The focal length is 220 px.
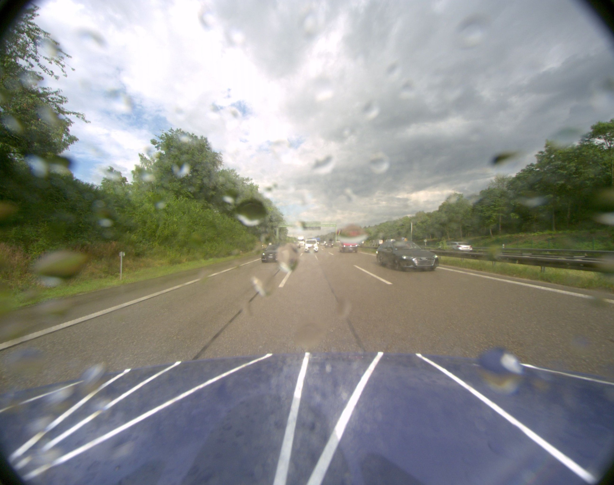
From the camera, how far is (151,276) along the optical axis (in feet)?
44.2

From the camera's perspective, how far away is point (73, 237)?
12172mm

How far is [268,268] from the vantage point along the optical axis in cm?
1420

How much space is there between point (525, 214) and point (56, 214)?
8417 centimetres

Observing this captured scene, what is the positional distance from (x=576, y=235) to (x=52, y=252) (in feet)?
172

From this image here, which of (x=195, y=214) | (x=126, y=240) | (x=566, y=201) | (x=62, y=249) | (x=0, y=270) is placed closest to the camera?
(x=0, y=270)

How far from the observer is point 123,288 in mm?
9284

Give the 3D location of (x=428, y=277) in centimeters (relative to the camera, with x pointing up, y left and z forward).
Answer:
(-138, -505, 908)

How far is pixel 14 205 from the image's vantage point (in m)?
11.3

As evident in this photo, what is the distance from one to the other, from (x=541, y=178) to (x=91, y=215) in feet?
230

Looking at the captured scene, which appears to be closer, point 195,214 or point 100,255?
point 100,255

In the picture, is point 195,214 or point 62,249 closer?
point 62,249

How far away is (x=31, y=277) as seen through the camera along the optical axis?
29.4ft

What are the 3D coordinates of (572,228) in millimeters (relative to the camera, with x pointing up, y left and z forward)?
(2925, -48311, 39348)

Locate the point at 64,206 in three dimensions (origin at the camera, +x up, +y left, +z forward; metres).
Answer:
(2.22, 14.16, 12.53)

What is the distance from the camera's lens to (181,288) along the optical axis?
848cm

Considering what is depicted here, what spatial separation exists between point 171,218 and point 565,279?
23627 mm

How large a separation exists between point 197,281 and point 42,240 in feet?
24.9

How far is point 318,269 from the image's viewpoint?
12.7m

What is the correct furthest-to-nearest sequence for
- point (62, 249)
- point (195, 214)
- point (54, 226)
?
point (195, 214) > point (54, 226) > point (62, 249)

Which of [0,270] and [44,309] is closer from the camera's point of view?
[44,309]

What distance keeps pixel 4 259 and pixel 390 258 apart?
16.6 metres

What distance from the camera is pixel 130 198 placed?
19.2m
